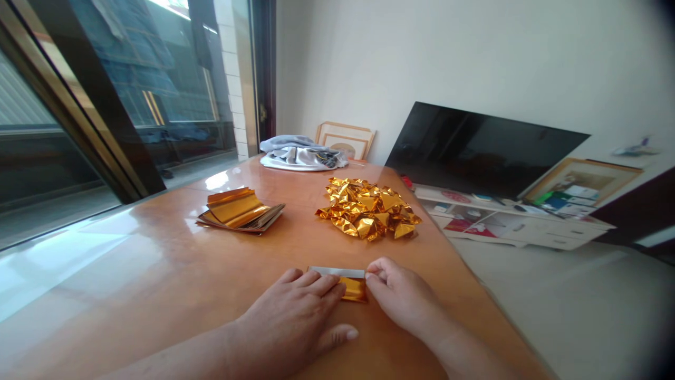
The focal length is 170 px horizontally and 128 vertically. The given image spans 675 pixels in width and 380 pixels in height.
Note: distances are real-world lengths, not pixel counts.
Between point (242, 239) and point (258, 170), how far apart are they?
3.952 feet

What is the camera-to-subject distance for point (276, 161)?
79.5 cm

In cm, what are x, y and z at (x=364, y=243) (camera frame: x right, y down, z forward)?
(6.1, 15.6, 40.7)

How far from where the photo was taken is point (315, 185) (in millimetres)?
674

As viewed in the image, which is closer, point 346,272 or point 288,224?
point 346,272

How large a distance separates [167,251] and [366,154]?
148.0cm

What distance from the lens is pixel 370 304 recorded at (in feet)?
0.889

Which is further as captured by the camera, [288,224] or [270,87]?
[270,87]

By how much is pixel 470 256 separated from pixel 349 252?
2.065 metres

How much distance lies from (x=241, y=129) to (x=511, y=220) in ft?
8.561

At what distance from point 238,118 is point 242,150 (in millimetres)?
301

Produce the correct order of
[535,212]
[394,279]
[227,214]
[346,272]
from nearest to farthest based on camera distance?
[394,279]
[346,272]
[227,214]
[535,212]

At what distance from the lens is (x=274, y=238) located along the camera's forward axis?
379mm

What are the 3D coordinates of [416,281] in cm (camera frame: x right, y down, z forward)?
(10.9, 16.3, 23.8)

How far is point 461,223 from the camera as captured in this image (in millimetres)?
1843

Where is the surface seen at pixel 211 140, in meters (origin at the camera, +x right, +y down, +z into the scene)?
(-0.819, -0.467, 1.082)

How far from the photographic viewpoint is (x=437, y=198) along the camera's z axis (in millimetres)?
1395

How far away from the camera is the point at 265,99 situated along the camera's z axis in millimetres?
1116

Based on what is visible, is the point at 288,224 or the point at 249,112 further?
the point at 249,112

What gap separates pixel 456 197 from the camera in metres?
1.487

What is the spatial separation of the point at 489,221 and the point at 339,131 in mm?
1855

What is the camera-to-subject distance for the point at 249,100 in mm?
1086

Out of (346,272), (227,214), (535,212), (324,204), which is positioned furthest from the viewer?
(535,212)
